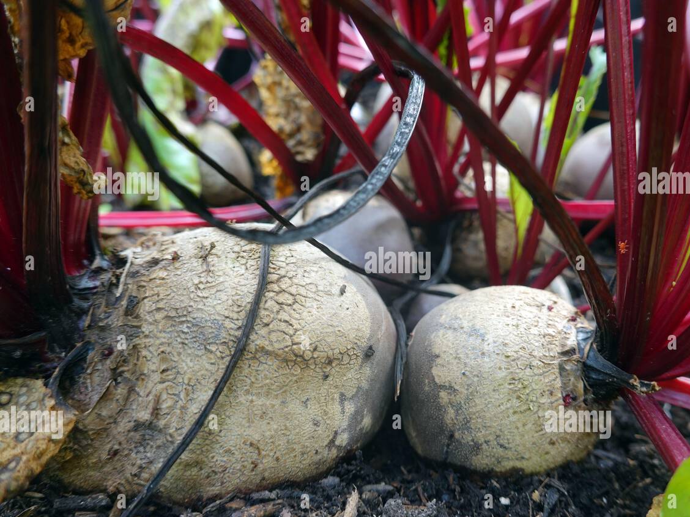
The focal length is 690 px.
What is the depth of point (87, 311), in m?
0.209
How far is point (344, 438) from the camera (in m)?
0.214
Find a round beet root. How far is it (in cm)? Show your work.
Location: (191, 348)
Edges: (51, 462), (392, 324)
Size in the image = √((392 − 51)² + (462 − 324)²) = 368 px
Real size ≈ 11.0 cm
Depth = focal length × real size ÷ size in the image = 690 × 11.0 ÷ 368 = 20.6 cm
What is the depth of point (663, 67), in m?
0.157
